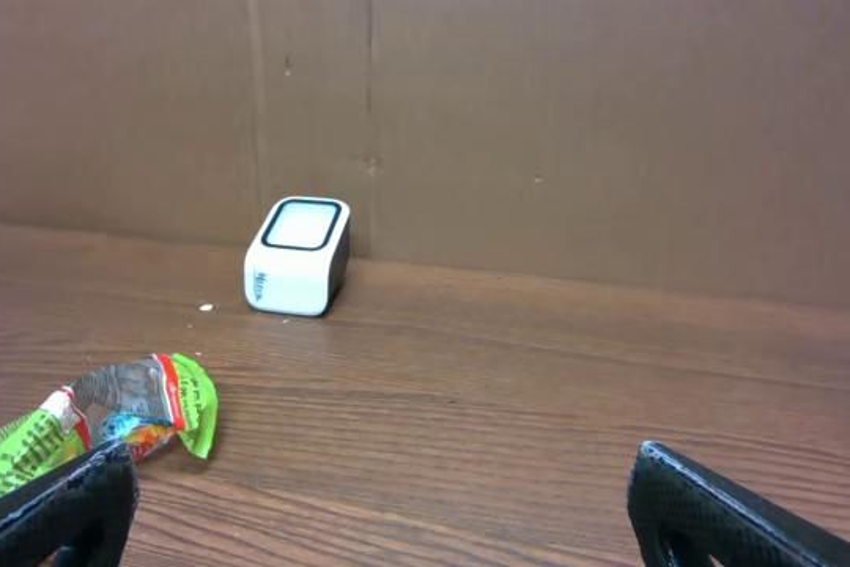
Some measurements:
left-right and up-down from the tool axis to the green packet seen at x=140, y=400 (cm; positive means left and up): [15.8, -13.8]
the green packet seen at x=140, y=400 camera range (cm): 33.3
